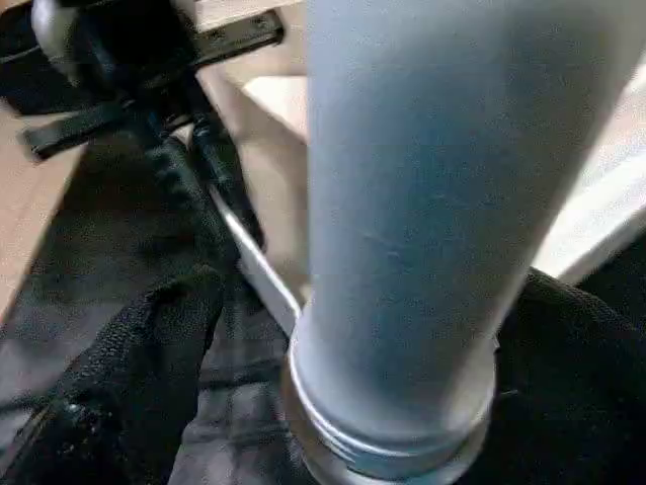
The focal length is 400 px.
Prompt: What is the true 3D distance from the spot at pixel <111, 298> to the spot at pixel <265, 322> (cm)? Tell me briefly.
Response: Just about 7.8 cm.

Prompt: Measure the spot at pixel <99, 47> to the spot at pixel <239, 45>, straight line. Answer in cm. Tell me briefly.
Response: Roughly 6.8 cm.

Prompt: Has the spot at pixel <111, 298> got more than 40 cm of space between it and the camera?
Response: No.

Prompt: What depth would a depth sensor at the camera report for the spot at pixel <36, 148> (cm)? Tell me briefly.
Response: 16.3 cm or so.

Prompt: Quick one: depth of the spot at pixel <265, 322> (cm)? Tell me briefly.
Response: Its depth is about 19.3 cm.

Prompt: please estimate depth for the spot at pixel <250, 304>
Answer in cm. Tell me briefly.
Response: Around 19.9 cm.

Prompt: What depth would a depth sensor at the camera report for the spot at pixel <99, 47> (cm)? Tell me briefly.
Response: 15.6 cm from the camera.

